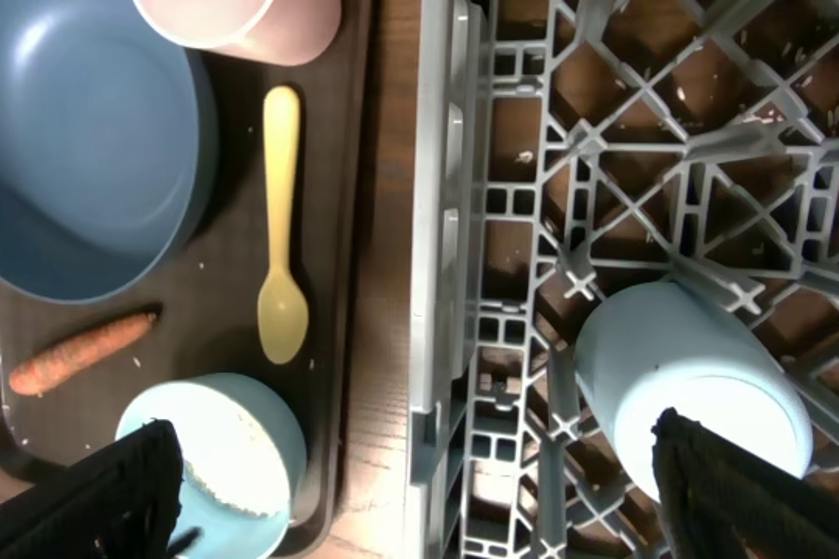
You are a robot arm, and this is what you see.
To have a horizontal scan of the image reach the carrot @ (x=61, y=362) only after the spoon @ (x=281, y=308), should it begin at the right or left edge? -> right
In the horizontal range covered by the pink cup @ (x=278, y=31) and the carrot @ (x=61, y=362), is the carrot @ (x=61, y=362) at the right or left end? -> left
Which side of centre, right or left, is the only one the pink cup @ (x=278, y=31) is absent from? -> right
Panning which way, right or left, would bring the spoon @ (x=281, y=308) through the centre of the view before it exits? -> left
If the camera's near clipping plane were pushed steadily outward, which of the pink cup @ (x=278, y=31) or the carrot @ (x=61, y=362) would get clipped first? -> the pink cup
